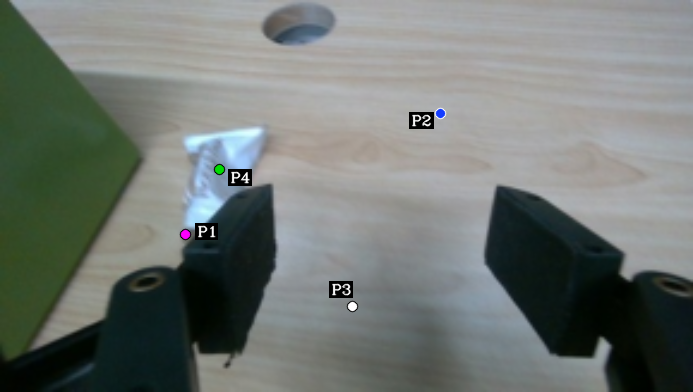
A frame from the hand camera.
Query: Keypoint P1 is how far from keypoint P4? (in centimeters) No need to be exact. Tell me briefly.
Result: roughly 3 centimeters
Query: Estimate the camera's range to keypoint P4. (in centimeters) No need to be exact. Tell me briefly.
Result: That's 17 centimeters.
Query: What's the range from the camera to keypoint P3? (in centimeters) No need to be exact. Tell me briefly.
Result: It's 14 centimeters away.
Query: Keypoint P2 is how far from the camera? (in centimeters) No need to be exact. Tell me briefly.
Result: Approximately 19 centimeters.
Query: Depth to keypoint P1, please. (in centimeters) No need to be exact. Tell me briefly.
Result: It's 16 centimeters away.
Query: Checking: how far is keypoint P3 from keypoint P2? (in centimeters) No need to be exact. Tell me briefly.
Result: It's about 11 centimeters.
